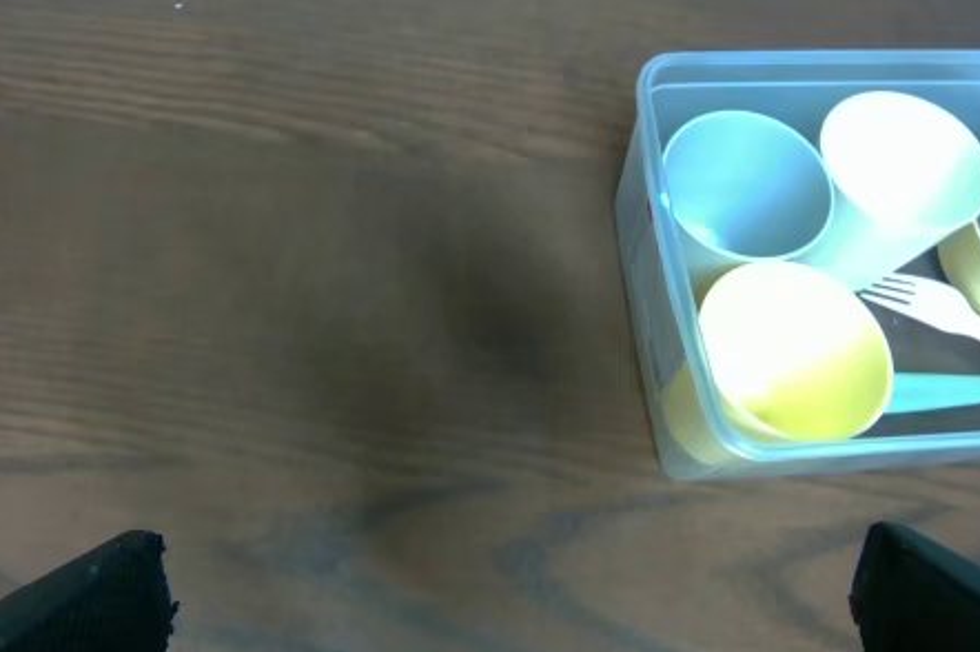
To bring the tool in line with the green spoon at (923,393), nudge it right.
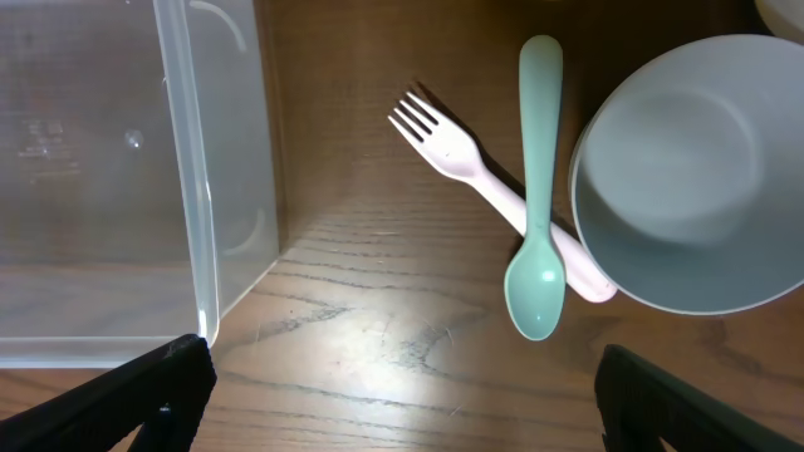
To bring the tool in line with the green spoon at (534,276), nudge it right.
